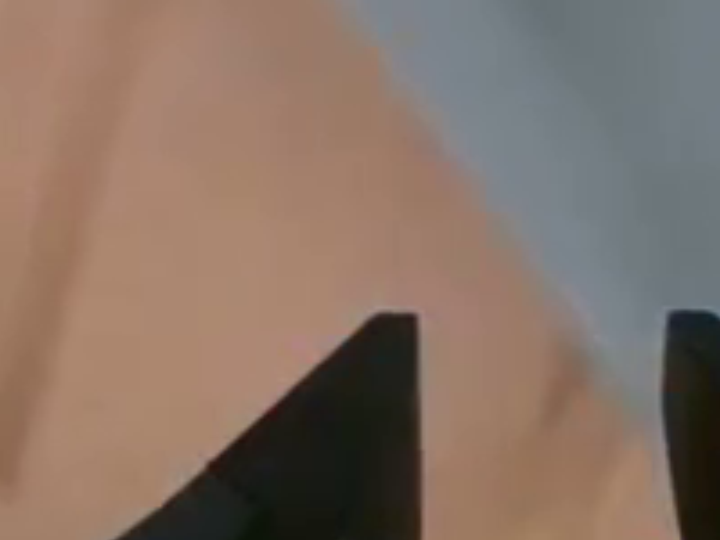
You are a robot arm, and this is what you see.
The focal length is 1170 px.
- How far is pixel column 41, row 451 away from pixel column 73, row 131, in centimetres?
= 5.7
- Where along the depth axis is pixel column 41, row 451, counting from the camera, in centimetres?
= 20.2
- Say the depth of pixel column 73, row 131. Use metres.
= 0.181
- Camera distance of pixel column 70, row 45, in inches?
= 6.9
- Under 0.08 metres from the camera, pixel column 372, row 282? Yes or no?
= No.
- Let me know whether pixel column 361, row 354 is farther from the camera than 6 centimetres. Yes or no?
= Yes.
